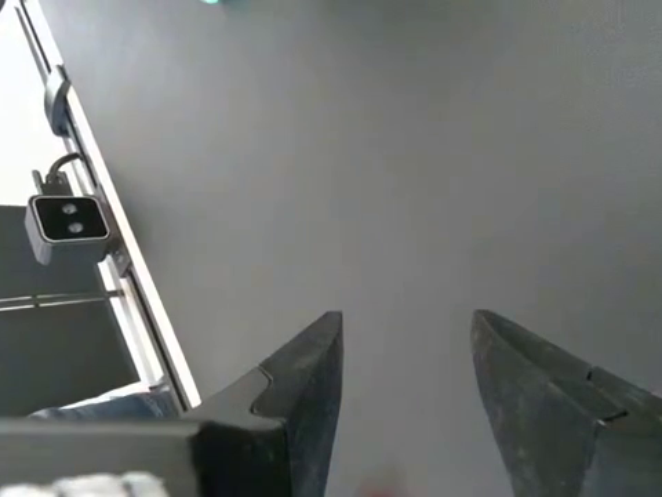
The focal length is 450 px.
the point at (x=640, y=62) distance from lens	12.3 centimetres
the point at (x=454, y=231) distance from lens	16.6 centimetres
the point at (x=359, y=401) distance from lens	20.0 centimetres
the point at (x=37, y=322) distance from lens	192.6 centimetres
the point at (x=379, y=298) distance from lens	19.0 centimetres
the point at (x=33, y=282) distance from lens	202.0 centimetres
